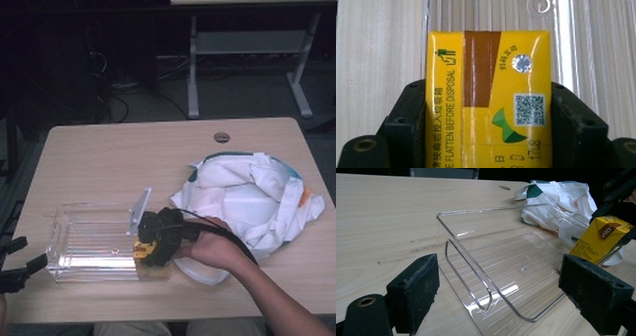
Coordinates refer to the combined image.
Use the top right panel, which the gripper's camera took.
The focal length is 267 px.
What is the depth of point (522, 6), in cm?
20.8
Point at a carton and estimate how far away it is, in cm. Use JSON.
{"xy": [489, 117], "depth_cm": 6.9}
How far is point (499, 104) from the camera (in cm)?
6.9
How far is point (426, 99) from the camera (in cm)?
7.1
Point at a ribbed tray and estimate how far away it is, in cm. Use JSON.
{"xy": [594, 25], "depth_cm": 20.5}
